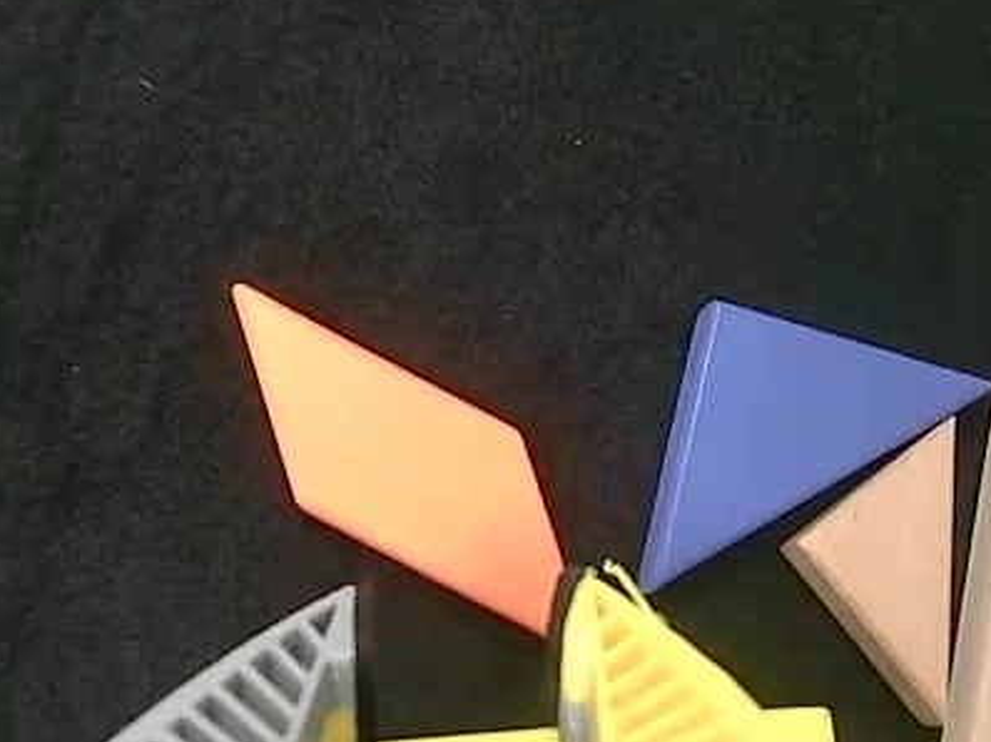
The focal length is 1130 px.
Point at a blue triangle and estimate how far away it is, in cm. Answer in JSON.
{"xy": [788, 407], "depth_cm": 17.5}
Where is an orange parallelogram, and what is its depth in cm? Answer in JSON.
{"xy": [394, 461], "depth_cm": 17.2}
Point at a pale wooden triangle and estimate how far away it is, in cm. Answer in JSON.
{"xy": [875, 556], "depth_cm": 17.3}
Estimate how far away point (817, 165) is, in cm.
19.1
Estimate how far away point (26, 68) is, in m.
0.181
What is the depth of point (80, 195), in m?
0.178
